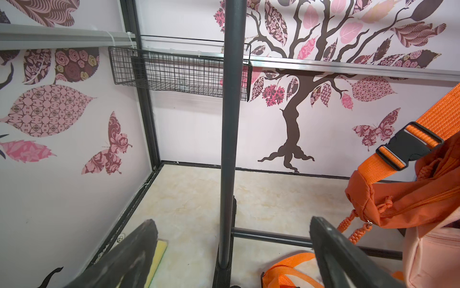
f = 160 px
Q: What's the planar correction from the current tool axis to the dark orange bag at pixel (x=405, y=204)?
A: right: 0.258m and down: 0.102m
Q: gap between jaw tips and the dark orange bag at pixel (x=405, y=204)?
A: 0.298m
